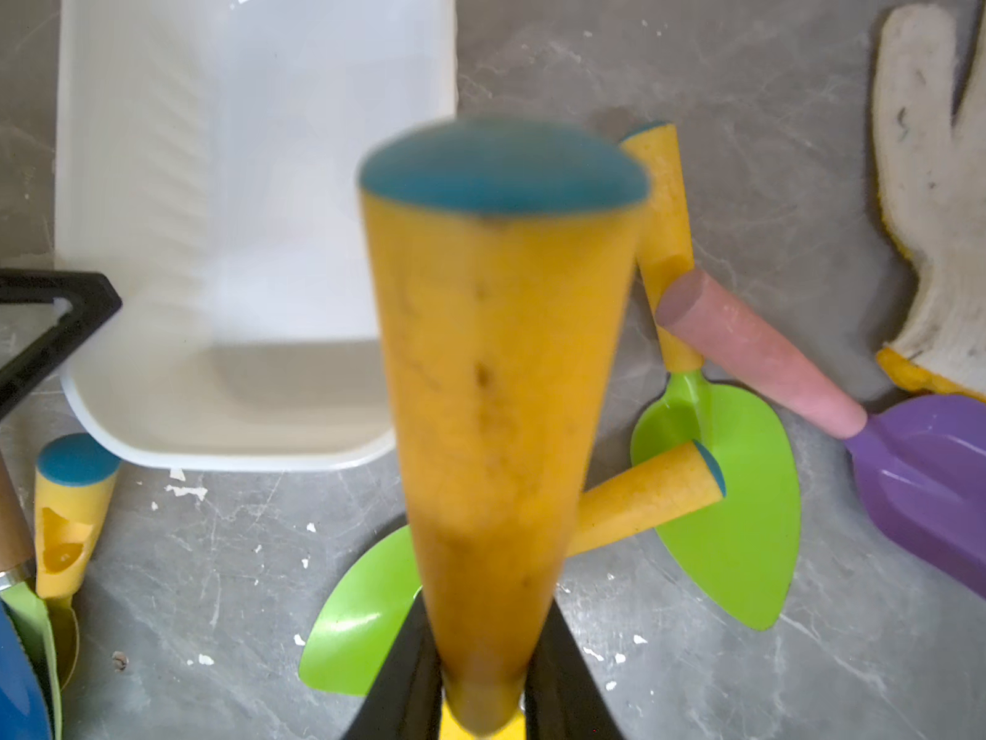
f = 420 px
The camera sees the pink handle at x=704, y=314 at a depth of 16.4cm.
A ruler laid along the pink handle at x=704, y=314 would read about 10.7cm.
